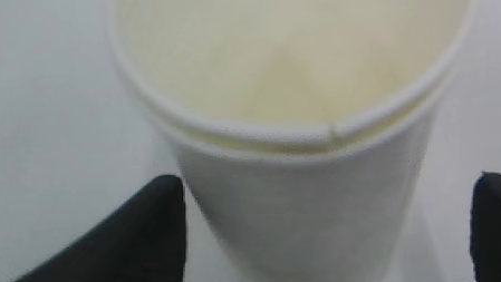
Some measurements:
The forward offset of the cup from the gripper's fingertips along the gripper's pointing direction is 0.04 metres.
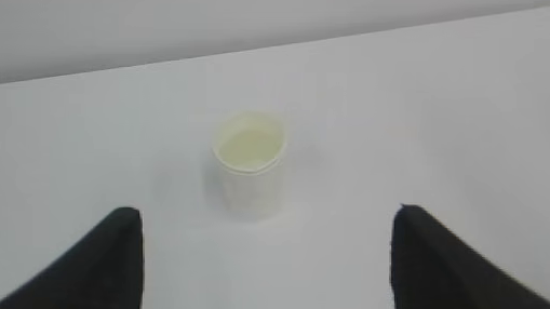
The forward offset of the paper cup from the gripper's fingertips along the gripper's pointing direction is 0.36 metres.
